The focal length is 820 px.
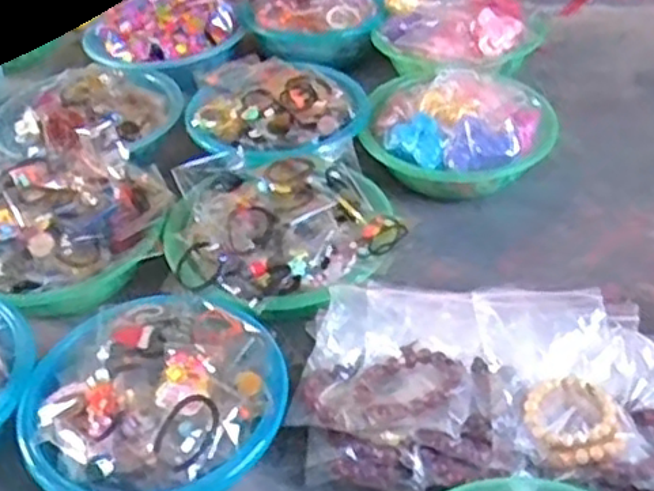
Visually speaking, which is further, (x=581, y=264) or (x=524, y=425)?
(x=581, y=264)

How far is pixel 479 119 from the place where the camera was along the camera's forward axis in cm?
96.9

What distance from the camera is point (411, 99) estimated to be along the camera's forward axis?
40.37 inches

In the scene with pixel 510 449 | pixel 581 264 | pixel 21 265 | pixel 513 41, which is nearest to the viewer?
pixel 510 449

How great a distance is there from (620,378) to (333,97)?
515 millimetres

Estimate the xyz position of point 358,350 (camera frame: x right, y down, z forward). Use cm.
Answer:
(2.8, 9.5, 74.9)

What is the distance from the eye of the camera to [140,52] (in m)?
1.197

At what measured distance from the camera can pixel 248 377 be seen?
28.26 inches

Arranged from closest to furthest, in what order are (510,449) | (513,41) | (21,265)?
(510,449)
(21,265)
(513,41)

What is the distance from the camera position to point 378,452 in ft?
2.289

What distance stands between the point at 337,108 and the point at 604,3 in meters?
0.652

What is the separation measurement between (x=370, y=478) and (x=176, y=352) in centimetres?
20.1

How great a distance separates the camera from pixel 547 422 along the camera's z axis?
0.690 metres

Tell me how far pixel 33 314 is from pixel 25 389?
0.167 metres

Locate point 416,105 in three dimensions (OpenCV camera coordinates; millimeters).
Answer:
(110, -171, 1007)

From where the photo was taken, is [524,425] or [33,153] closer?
[524,425]

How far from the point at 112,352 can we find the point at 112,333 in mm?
22

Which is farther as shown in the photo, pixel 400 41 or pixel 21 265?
pixel 400 41

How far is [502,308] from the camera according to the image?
2.478ft

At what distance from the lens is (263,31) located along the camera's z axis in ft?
4.053

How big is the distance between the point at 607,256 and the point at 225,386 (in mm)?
482

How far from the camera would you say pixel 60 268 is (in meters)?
0.842

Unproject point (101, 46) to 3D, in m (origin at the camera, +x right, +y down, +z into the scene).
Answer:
(-0.330, -0.291, 1.215)
